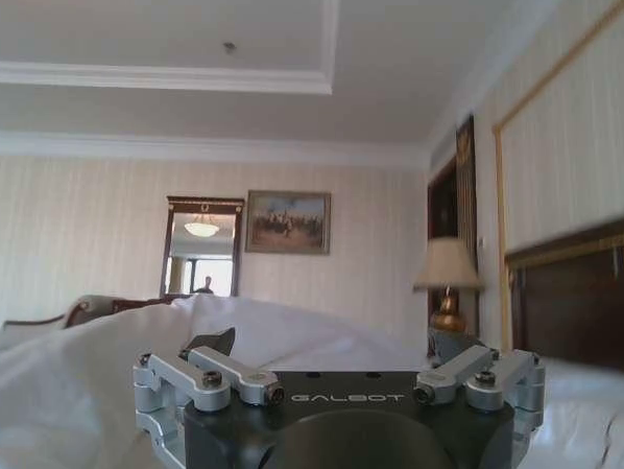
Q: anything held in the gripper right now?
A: No, I can't see any object held between the fingers.
Q: Give me the depth of the duvet bulge at x=110, y=365. Answer in a sentence.
A: The duvet bulge at x=110, y=365 lies at roughly 0.4 m from the camera.
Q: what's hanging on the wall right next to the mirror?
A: a framed painting
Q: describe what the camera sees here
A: A wrist-camera view over rumpled white bedding in a room with striped wallpaper, a lamp, a mirror and a framed painting, with the gripper at the bottom.
